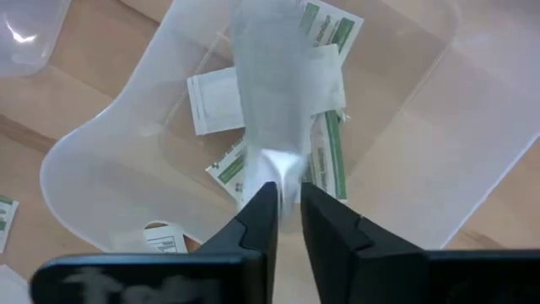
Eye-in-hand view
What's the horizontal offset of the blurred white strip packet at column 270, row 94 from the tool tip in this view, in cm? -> left 1.0 centimeters
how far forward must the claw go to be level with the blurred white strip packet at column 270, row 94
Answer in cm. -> approx. 4.8 centimeters
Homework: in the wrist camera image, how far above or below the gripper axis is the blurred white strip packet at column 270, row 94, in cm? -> up 3.3 centimeters
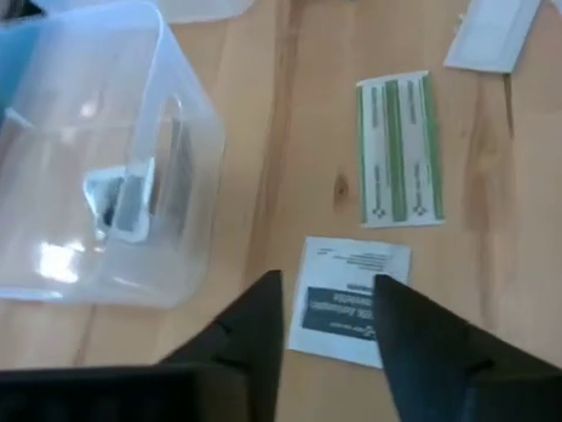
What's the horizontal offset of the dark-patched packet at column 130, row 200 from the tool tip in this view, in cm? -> left 7.5 centimeters
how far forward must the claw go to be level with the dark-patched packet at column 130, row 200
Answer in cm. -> approx. 4.9 centimeters
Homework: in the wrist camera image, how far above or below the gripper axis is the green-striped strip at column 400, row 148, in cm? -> up 2.1 centimeters
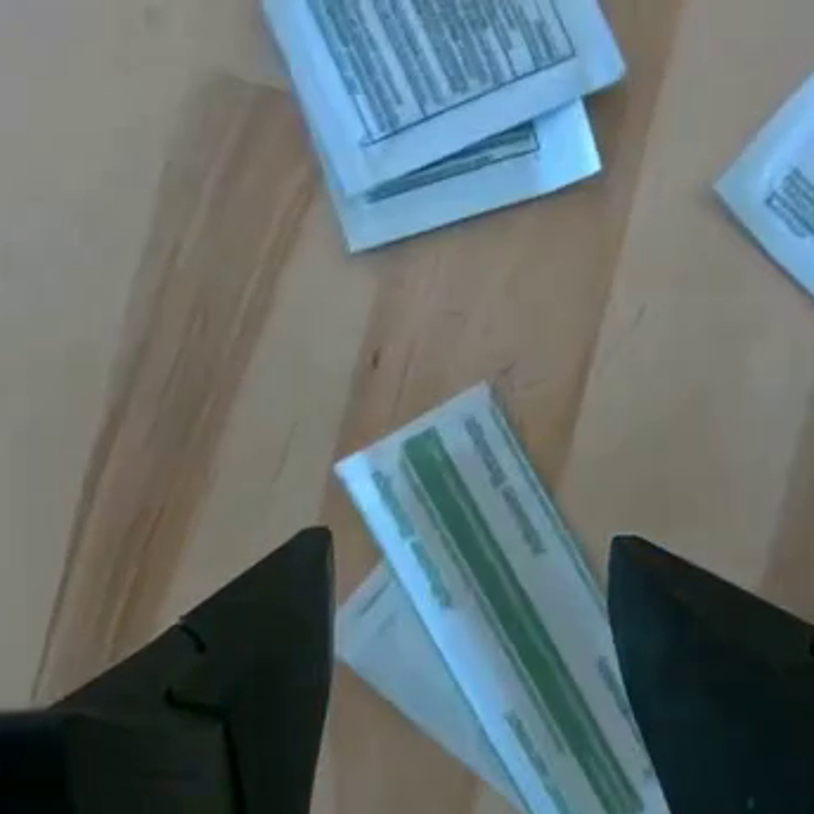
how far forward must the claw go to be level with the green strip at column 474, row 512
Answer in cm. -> approx. 3.5 centimeters
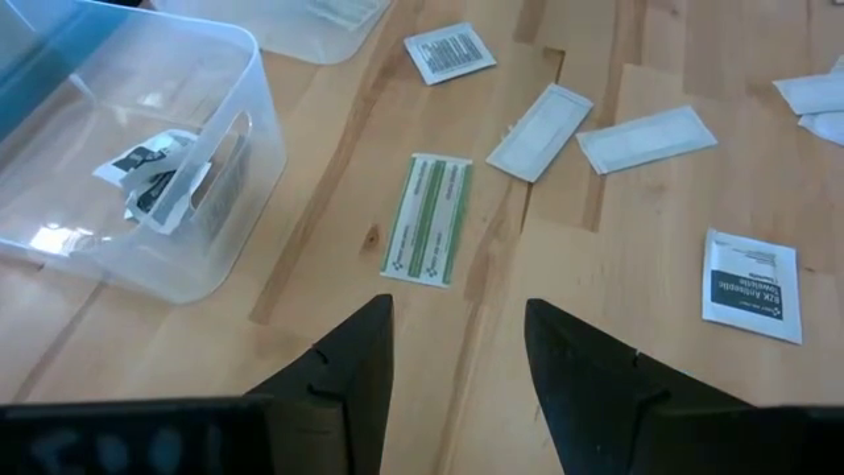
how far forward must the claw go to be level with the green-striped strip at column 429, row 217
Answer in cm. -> approx. 15.3 centimeters
